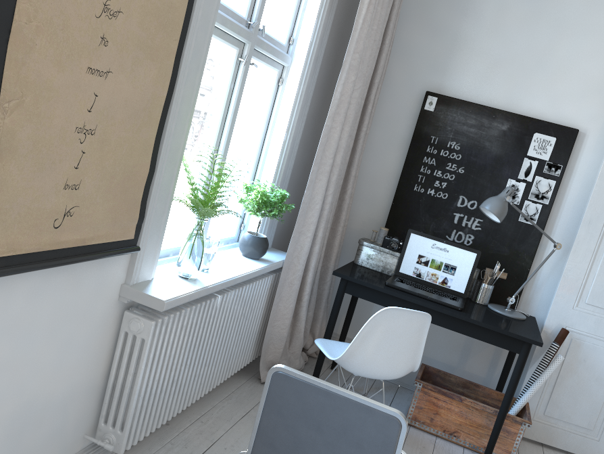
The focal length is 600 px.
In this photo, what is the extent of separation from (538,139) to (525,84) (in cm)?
35

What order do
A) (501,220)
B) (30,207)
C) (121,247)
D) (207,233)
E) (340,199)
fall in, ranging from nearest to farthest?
(30,207), (121,247), (207,233), (501,220), (340,199)

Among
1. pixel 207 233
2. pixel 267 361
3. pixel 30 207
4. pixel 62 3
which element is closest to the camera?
pixel 62 3

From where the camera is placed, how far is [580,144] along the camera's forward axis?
3.61 metres

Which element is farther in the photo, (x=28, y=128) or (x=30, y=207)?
(x=30, y=207)

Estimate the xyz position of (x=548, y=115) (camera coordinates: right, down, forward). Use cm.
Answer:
(151, -68, 366)

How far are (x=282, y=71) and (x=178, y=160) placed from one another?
119 cm

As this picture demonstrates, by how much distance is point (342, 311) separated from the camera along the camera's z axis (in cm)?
414

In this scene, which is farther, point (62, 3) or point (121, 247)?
point (121, 247)

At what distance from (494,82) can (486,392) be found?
6.27 feet

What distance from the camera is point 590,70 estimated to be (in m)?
3.57

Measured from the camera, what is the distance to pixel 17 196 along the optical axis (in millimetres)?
1529

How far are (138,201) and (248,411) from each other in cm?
150

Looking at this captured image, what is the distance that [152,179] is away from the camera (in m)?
2.08

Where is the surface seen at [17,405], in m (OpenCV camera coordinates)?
(-0.86, 0.54, 1.82)

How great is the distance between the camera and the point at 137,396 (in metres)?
2.22

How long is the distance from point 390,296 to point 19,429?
1.99 meters

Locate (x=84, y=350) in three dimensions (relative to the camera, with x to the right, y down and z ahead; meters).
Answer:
(-0.75, 0.43, 2.08)

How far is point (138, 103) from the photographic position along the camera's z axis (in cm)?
187

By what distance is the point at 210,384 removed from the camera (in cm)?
295

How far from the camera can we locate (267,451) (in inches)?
71.3

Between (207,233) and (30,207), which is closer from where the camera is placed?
(30,207)

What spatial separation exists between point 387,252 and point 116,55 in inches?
90.0
